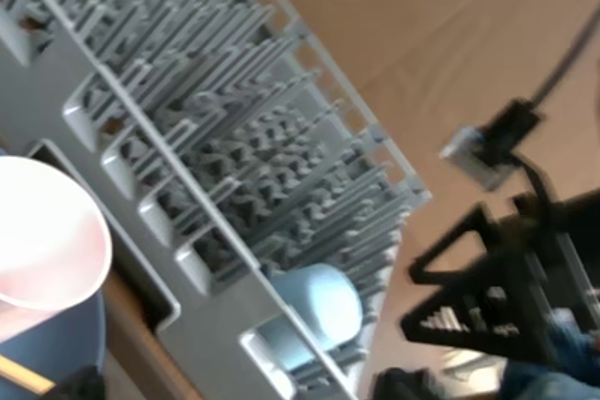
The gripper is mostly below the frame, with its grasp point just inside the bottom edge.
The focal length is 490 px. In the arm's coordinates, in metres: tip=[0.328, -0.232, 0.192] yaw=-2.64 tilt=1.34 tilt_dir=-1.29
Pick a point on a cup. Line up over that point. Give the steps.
Cup: pixel (15, 255)
Going straight down, the gripper lands: below the image
Error right in the image ≈ -0.018 m
Error up in the image ≈ 0.116 m
Image right, in the arm's axes = (cos(yaw), sin(yaw)) = (cos(-2.64), sin(-2.64)) = (-0.877, -0.481)
Image up, in the arm's axes = (-sin(yaw), cos(yaw)) = (0.481, -0.877)
Move = error right × image right + error up × image up = -0.018 × (-0.877, -0.481) + 0.116 × (0.481, -0.877) = (0.072, -0.093) m
Goal = tip + move = (0.328, -0.232) + (0.072, -0.093) = (0.400, -0.325) m
Distance to move = √(0.072² + (-0.093)²) = 0.118 m
Lined up already (within 0.02 m)? 0.118 ≥ 0.02, so no
